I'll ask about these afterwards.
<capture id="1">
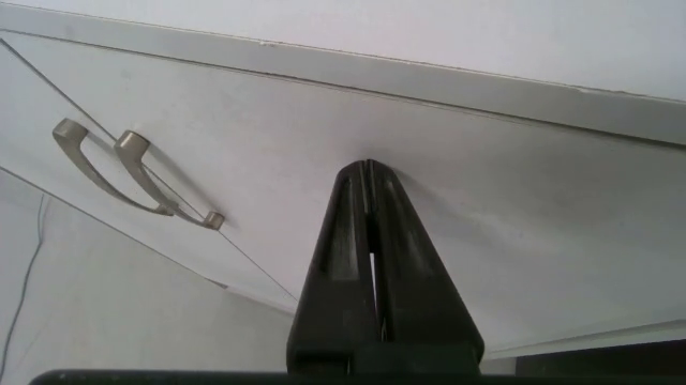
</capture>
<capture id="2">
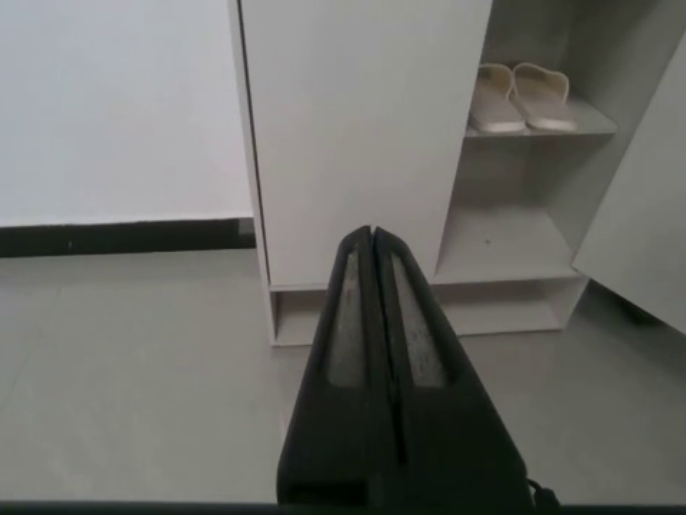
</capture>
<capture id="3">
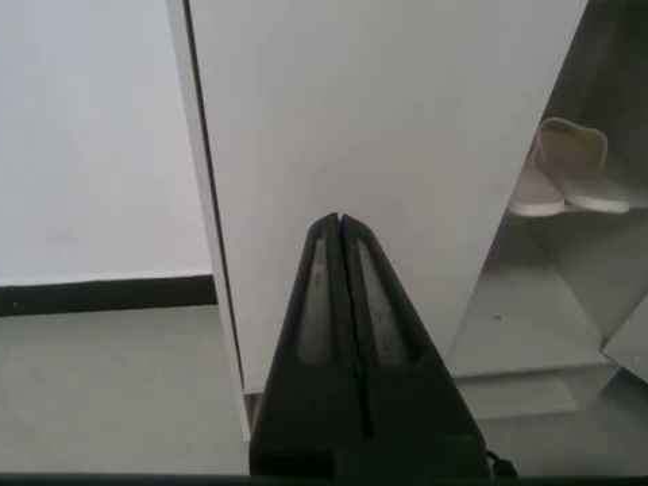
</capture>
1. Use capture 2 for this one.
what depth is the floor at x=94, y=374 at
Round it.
about 72 centimeters
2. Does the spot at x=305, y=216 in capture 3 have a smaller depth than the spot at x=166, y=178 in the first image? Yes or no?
no
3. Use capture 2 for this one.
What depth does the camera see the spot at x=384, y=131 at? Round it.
about 52 centimeters
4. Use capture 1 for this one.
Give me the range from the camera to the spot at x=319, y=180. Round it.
about 17 centimeters
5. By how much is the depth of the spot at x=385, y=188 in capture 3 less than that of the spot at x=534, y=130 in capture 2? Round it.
29 centimeters
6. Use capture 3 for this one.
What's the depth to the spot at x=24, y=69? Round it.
about 49 centimeters
